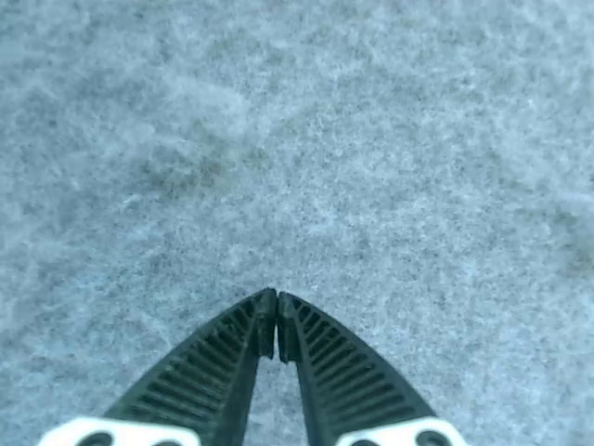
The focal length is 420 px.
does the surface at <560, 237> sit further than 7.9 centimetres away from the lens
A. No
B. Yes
B
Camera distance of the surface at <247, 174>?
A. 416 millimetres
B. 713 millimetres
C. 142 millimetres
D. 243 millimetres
C
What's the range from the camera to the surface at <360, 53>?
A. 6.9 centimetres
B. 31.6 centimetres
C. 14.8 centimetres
C
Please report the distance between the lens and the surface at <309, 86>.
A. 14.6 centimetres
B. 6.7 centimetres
A
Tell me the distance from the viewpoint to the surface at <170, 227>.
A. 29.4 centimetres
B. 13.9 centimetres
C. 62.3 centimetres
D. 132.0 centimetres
B
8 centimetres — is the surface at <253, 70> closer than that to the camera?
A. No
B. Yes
A
